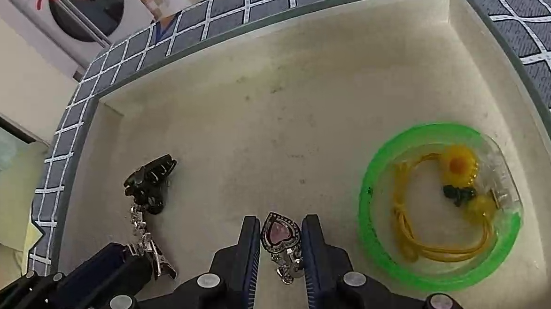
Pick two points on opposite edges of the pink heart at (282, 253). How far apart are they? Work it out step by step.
Actual span ≈ 3.3 cm
Opposite edges: (279, 213), (285, 284)
Span in the image = √((285 - 279)² + (284 - 213)²) = 71 px
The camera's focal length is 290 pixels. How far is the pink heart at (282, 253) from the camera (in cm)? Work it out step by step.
Distance = focal length · actual span / span in the image = 290 · 3.3 / 71 = 13.5 cm
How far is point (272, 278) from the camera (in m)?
0.13
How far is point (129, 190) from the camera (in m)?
0.16
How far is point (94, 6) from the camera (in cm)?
113.5
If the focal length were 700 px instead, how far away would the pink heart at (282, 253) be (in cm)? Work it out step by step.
Distance = focal length · actual span / span in the image = 700 · 3.3 / 71 = 32.5 cm
